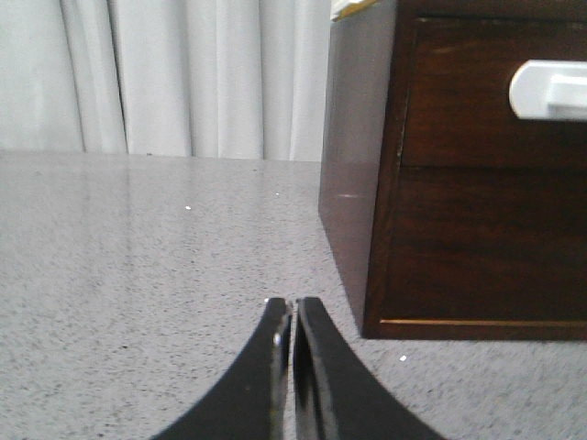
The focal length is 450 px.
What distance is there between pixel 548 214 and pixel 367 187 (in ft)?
0.36

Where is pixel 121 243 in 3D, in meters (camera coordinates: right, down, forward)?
(-0.161, 0.039, 0.425)

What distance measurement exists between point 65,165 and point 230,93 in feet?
0.88

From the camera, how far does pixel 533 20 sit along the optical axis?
247 mm

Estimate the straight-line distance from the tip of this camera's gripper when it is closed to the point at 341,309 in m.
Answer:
0.22

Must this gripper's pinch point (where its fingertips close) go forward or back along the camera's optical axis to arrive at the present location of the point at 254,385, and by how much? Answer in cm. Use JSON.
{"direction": "back", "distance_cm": 4.3}

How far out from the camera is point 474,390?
259mm

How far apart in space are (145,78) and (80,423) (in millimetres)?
592

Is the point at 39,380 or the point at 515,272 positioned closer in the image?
the point at 39,380

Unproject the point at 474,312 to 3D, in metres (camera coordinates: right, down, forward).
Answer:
(0.117, 0.072, 0.296)

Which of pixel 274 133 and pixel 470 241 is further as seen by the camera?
pixel 274 133

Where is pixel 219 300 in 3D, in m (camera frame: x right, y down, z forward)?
(-0.055, 0.073, 0.337)

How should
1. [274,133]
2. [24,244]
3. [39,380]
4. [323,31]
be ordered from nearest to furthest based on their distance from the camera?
[39,380], [24,244], [323,31], [274,133]

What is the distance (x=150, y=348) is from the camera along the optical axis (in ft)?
0.92

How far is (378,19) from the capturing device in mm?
277

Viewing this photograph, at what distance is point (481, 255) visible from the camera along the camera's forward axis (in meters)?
0.28

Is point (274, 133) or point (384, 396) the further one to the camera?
point (274, 133)

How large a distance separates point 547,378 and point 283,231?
0.27m

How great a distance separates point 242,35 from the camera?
2.289 ft

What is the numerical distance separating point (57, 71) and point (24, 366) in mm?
581

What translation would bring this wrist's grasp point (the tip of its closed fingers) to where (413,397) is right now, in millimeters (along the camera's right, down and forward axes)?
(66, 75, 135)

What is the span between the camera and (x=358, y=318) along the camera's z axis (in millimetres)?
307

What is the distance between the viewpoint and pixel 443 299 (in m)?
0.29

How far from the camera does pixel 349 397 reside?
0.07 m

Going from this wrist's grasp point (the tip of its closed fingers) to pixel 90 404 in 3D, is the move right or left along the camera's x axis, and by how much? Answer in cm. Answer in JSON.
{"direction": "left", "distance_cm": 10.4}

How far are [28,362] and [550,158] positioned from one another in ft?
1.07

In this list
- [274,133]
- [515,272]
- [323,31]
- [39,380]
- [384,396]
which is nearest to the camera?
[384,396]
